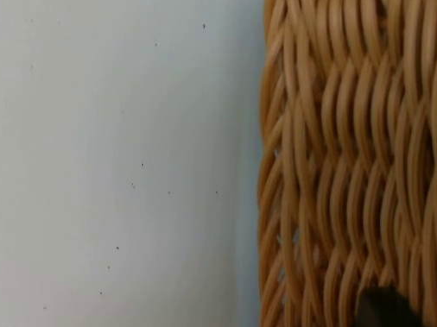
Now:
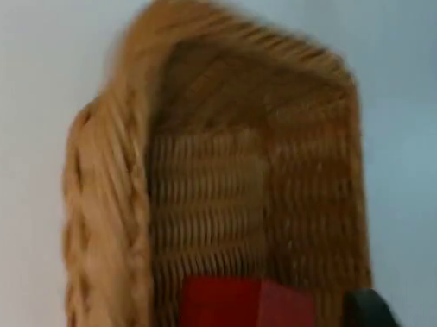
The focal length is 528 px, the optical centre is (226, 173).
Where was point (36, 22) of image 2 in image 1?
out of view
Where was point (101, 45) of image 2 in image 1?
out of view
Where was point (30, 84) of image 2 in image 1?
out of view
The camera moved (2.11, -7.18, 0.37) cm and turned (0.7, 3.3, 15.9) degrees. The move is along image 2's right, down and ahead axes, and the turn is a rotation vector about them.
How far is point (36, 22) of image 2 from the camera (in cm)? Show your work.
Match in image 1: out of view, so can't triangulate
Estimated depth ~ 22.0 cm
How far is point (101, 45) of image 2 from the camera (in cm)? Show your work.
Match in image 1: out of view, so can't triangulate
Estimated depth ~ 25.1 cm
